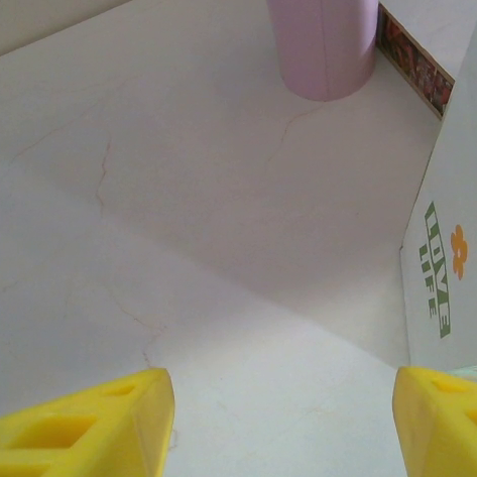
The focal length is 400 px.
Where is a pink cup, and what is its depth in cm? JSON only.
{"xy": [326, 36], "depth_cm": 35.1}
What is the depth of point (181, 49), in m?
0.488
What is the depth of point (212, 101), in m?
0.450
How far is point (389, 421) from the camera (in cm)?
30.4
